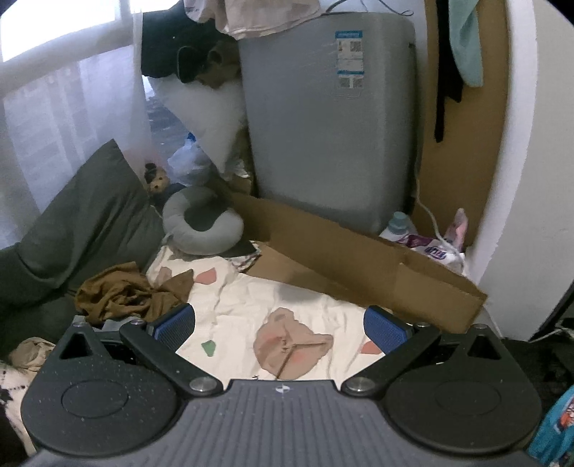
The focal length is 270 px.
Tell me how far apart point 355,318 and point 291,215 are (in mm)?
370

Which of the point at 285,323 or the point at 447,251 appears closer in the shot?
the point at 447,251

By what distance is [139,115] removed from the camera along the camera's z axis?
0.746 metres

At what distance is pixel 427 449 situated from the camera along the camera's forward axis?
34 mm

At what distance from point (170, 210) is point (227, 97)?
0.427m

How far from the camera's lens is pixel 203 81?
680mm

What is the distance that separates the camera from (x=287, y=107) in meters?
0.634

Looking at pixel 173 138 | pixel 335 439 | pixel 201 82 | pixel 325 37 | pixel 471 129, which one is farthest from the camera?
pixel 173 138

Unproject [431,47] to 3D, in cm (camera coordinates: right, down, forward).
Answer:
(40.0, -54.7, 50.6)

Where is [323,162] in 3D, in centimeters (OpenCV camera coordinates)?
(9.6, -22.1, 68.9)

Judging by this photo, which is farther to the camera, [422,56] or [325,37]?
[422,56]

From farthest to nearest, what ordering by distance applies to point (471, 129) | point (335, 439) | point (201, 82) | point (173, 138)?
point (173, 138) > point (201, 82) > point (471, 129) > point (335, 439)

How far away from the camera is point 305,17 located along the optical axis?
1.433 feet

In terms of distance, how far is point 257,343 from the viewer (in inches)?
26.71

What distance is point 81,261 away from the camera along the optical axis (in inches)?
26.56

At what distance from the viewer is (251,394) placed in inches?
2.09

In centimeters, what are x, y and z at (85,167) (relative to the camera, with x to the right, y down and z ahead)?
(-64.7, -24.8, 64.9)

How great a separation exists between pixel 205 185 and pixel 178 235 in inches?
9.73

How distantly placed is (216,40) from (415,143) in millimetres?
709

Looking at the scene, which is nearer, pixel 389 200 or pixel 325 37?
pixel 325 37

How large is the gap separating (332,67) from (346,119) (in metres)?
0.133

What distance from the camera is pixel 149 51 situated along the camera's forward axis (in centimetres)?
58.4

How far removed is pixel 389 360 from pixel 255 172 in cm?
87.9
